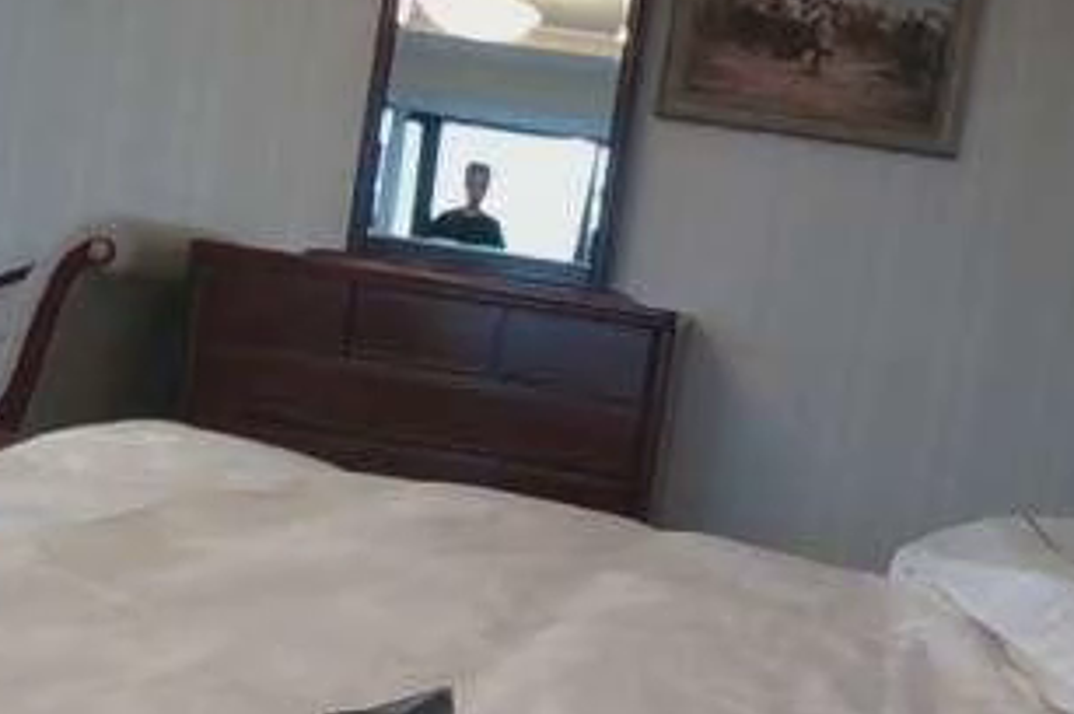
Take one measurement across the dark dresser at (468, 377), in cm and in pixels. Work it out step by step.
True size: about 113.0 cm
Edge pixels: (191, 329), (666, 412)
Size in the image = sqrt((666 - 191)^2 + (412 - 329)^2) = 482 px
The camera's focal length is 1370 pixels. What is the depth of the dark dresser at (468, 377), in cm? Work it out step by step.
Distance = focal length * true size / size in the image = 1370 * 113.0 / 482 = 321.2 cm
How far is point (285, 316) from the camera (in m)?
3.180
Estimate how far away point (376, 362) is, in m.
3.174
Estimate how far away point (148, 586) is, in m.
0.944
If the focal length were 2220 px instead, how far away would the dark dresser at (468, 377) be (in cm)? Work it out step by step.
Distance = focal length * true size / size in the image = 2220 * 113.0 / 482 = 520.5 cm
